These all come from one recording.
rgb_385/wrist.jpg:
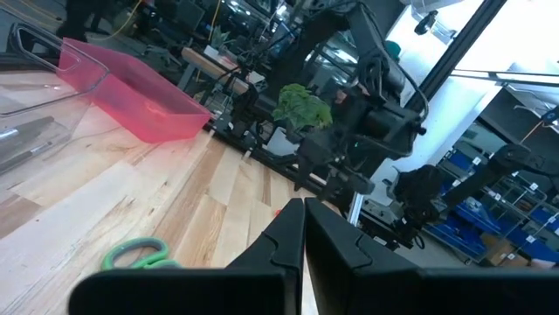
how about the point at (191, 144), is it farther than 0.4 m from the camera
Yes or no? yes
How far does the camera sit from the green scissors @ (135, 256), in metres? 0.29 m
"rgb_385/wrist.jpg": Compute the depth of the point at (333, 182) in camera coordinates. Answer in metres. 0.47 m
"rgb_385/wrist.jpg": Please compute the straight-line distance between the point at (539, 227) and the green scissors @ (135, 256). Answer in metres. 5.20 m
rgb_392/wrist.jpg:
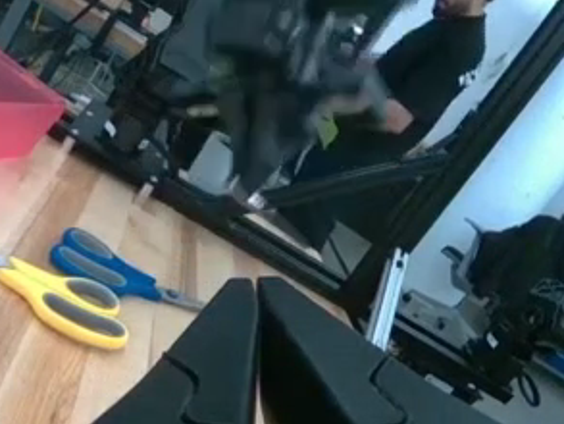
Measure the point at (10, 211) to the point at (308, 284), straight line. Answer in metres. 0.42 m
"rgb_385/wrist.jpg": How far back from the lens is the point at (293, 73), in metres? 0.69 m
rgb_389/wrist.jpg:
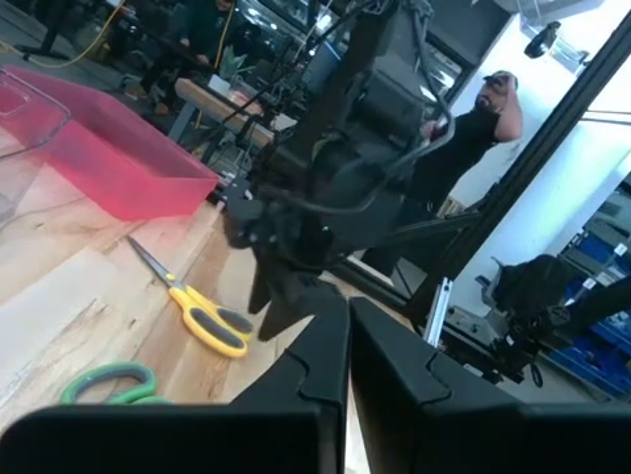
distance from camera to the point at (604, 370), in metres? 4.04 m
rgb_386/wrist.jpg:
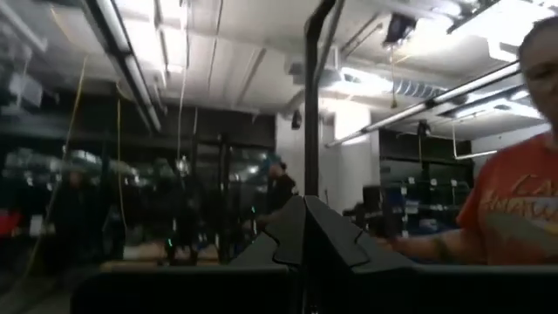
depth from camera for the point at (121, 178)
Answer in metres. 3.65 m
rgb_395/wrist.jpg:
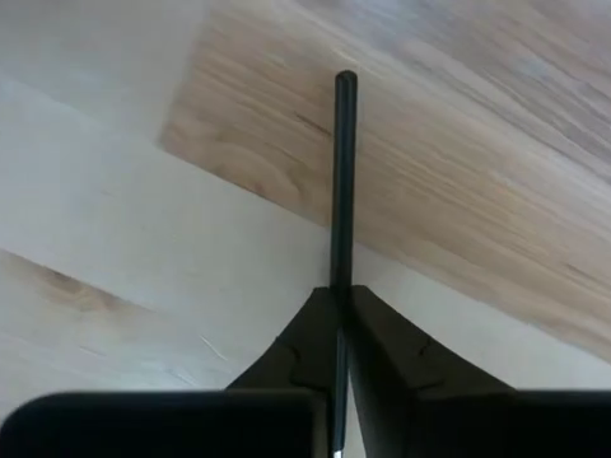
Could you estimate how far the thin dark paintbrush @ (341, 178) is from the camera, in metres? 0.10 m
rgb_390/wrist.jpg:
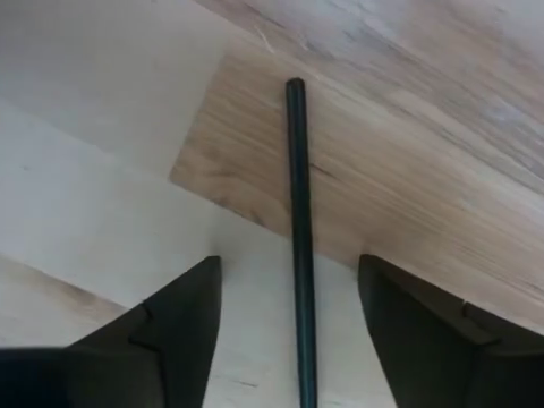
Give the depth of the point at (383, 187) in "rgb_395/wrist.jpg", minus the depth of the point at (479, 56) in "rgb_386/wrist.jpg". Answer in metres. -2.59 m
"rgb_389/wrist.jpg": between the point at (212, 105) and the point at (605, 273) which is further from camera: the point at (605, 273)
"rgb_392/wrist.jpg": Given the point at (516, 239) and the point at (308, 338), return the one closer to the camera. the point at (308, 338)
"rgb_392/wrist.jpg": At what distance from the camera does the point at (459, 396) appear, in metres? 0.91 m
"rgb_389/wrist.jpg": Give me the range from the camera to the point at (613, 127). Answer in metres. 3.45 m
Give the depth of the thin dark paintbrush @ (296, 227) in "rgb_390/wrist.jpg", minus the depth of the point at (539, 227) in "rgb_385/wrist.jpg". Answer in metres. -3.75 m
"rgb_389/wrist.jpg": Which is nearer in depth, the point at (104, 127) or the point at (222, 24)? the point at (104, 127)
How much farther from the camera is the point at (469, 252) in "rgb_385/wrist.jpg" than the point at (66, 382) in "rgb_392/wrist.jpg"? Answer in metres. 3.75 m
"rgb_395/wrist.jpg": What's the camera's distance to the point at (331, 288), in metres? 0.11 m
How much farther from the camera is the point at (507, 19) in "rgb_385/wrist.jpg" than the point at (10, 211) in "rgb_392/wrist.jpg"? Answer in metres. 2.59 m
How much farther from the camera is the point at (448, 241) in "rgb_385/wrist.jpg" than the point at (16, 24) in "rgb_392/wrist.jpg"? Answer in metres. 2.23 m
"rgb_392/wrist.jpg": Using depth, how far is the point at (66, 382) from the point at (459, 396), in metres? 0.67 m
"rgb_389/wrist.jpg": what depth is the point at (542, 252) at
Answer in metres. 3.62 m
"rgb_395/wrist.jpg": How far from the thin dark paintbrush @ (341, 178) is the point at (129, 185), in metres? 0.05 m
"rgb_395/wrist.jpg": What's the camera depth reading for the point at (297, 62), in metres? 0.09 m
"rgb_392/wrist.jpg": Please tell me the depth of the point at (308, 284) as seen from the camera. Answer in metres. 0.82 m
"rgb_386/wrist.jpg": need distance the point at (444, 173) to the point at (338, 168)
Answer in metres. 1.78 m
